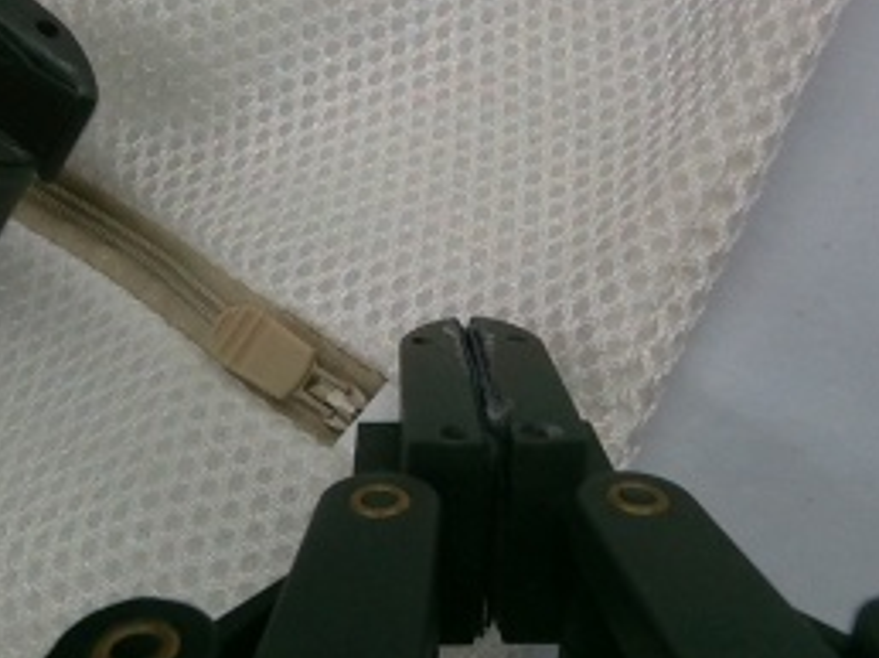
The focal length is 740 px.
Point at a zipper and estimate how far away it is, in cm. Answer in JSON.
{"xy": [270, 349], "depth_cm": 10.6}
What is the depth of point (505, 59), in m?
0.121
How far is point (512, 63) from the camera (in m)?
0.121
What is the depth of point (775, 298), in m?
0.115
